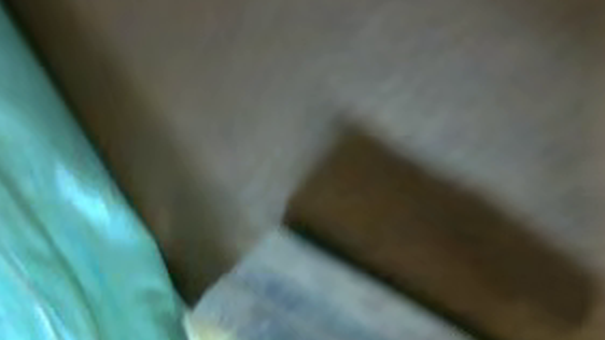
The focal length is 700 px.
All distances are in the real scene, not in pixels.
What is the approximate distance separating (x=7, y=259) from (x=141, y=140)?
1.29 inches

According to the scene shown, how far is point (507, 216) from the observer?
103mm

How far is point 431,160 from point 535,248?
0.021m

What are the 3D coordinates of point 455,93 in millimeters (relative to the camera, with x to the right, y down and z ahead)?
(21, -11, 96)

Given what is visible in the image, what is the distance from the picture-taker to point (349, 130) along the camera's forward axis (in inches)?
4.40

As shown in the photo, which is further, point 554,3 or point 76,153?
point 76,153

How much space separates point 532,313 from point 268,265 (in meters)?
0.046

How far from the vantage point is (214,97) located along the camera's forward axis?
12.6cm

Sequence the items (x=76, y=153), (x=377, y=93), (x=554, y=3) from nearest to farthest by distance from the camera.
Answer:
(x=554, y=3) → (x=377, y=93) → (x=76, y=153)

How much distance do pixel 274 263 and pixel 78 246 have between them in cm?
4.5

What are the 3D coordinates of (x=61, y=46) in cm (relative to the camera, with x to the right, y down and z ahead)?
(-4.3, -2.2, 14.2)

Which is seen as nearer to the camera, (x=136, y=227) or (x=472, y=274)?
(x=472, y=274)

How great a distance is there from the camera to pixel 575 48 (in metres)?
0.082

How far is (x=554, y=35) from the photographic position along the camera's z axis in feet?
0.273

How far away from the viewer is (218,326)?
12.0 cm

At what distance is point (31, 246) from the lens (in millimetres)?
143

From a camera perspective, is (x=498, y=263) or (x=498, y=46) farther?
(x=498, y=263)

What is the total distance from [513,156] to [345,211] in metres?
0.036

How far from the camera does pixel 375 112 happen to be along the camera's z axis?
0.350ft

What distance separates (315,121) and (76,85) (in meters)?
0.055

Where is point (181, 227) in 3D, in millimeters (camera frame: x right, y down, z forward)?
(-25, 13, 156)

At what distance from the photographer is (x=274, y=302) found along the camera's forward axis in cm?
12.0

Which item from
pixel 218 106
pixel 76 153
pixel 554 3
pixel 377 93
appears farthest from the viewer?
pixel 76 153
